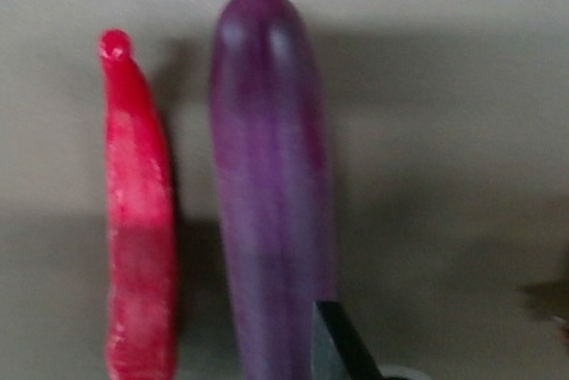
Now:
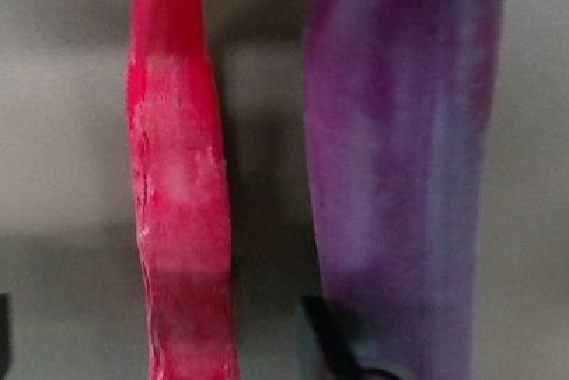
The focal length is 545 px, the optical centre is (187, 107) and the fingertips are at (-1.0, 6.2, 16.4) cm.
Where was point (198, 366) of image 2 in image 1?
[141, 335]
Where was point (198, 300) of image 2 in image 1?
[145, 286]
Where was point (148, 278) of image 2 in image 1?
[113, 267]
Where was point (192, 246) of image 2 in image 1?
[143, 246]
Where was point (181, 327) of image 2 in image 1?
[132, 304]
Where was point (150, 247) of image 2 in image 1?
[115, 245]
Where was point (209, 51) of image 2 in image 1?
[157, 111]
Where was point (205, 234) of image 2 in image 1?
[153, 238]
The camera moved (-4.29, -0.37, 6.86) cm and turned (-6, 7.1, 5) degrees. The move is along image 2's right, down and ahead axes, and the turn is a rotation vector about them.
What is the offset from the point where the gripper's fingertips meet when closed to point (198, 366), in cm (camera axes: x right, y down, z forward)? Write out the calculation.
In image 1: (141, 335)
Lens distortion: small
Without the rotation = (141, 335) rotated by (6, -7.1, -5) degrees = (92, 279)
Disparity in x = 92 − 198 = -106 px
Pixels from centre = 92 − 187 = -95 px
Depth = (focal length × move right − pixels from centre × move ahead) / disparity = (545 × (-4.29) − (-95) × 6.86) / (-106) = (-2338.05 − (-651.7)) / (-106) = -1686.35 / (-106) = 15.9 cm
Right of the camera = (x − centre x) × depth / focal length = (198 − 187) × 15.9 / 545 = 0.3 cm
Down from the camera = (y − centre y) × depth / focal length = (366 − 107) × 15.9 / 545 = 7.6 cm
From the fingertips = (right, down, depth) − fingertips = (0.3, 7.6, 15.9) − (-1.0, 6.2, 16.4) = (1.3, 1.4, -0.5) cm
Is that point where the fingertips would close? maybe
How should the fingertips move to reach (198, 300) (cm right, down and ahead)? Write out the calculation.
In image 1: (145, 286)
Lens distortion: small
Without the rotation = (145, 286) rotated by (6, -7.1, -5) degrees = (92, 233)
Disparity in x = 92 − 198 = -106 px
Pixels from centre = 92 − 187 = -95 px
Depth = (focal length × move right − pixels from centre × move ahead) / disparity = (545 × (-4.29) − (-95) × 6.86) / (-106) = (-2338.05 − (-651.7)) / (-106) = -1686.35 / (-106) = 15.9 cm
Right of the camera = (x − centre x) × depth / focal length = (198 − 187) × 15.9 / 545 = 0.3 cm
Down from the camera = (y − centre y) × depth / focal length = (300 − 107) × 15.9 / 545 = 5.6 cm
From the fingertips = (right, down, depth) − fingertips = (0.3, 5.6, 15.9) − (-1.0, 6.2, 16.4) = (1.3, -0.6, -0.5) cm
Is that point where the fingertips would close? yes
